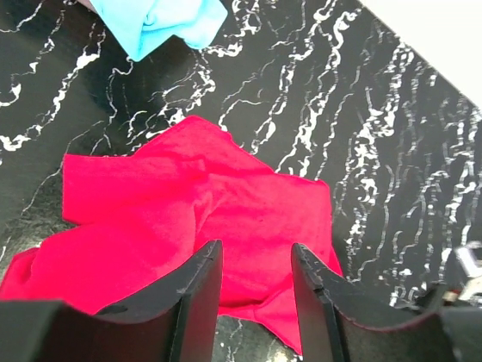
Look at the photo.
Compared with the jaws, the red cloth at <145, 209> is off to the left.
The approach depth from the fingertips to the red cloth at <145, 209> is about 13.6 centimetres.
